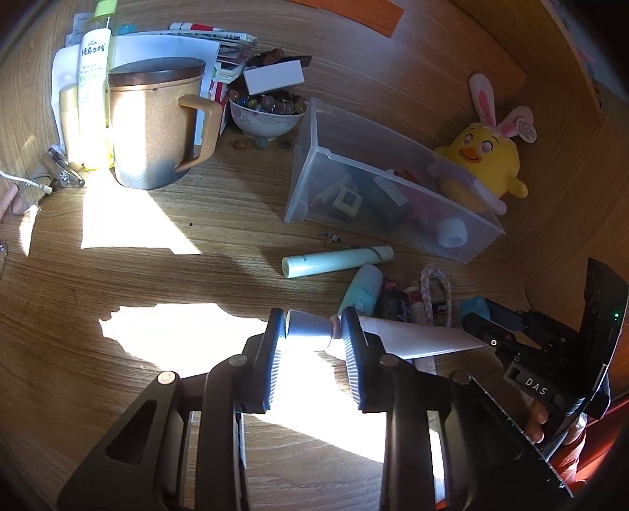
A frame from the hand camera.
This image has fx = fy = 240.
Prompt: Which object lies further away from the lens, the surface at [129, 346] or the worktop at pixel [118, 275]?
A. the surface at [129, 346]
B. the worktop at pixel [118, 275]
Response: B

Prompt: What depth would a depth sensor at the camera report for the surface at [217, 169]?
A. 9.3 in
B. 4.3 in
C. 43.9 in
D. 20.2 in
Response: A

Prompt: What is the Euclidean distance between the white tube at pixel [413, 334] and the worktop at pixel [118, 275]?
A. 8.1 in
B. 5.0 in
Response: A

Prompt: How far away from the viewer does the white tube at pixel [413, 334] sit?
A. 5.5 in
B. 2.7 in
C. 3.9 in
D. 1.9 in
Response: A

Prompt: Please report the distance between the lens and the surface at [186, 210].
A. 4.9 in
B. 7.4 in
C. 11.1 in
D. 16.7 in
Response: B

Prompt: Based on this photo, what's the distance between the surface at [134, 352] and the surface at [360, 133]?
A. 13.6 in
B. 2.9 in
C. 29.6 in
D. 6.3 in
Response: A

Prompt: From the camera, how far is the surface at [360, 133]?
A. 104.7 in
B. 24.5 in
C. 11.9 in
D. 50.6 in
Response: C

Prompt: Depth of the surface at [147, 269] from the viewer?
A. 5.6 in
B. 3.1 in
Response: A

